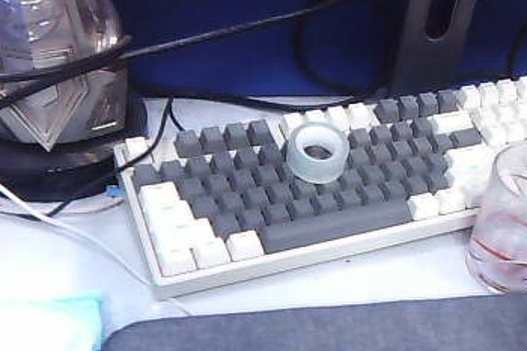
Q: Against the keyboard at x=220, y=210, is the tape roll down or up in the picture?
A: Up.
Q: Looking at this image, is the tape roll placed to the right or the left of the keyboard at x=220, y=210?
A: Right.
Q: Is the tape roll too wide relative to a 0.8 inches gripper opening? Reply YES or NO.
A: YES.
